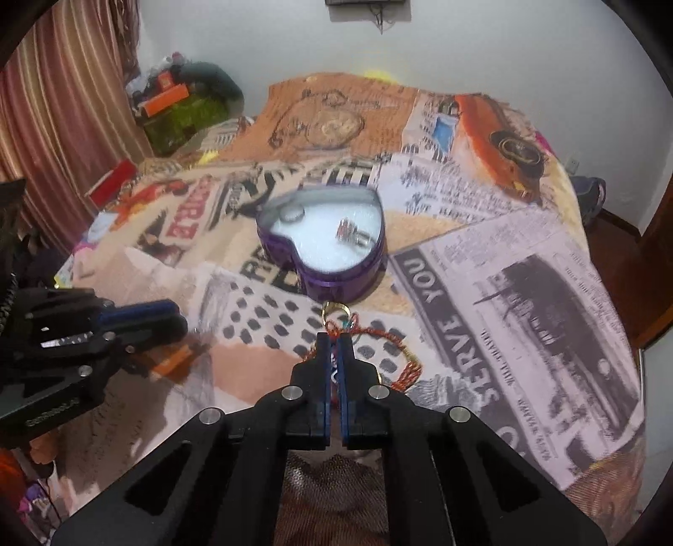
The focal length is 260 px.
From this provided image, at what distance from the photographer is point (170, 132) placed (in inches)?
47.53

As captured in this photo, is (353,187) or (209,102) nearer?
(353,187)

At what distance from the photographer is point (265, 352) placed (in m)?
0.151

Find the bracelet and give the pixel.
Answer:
(378, 335)

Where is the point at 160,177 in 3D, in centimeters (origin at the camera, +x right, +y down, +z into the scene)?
(-61.4, -36.6, 75.1)

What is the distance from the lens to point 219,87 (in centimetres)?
119.6

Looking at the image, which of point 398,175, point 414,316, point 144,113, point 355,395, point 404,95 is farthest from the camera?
point 144,113

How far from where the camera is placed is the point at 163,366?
142 millimetres

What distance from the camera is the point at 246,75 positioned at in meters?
1.209

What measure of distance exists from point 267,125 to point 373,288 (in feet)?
1.826

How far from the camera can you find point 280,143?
19.45 inches

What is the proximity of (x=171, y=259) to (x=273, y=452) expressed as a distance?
0.247 meters

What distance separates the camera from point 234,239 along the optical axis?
0.221 metres

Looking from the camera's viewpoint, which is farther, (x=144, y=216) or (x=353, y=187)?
(x=144, y=216)

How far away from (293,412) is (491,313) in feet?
0.483

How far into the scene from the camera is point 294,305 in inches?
7.05

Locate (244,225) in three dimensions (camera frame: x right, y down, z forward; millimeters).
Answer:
(-79, -49, 233)

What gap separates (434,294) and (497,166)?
0.445m
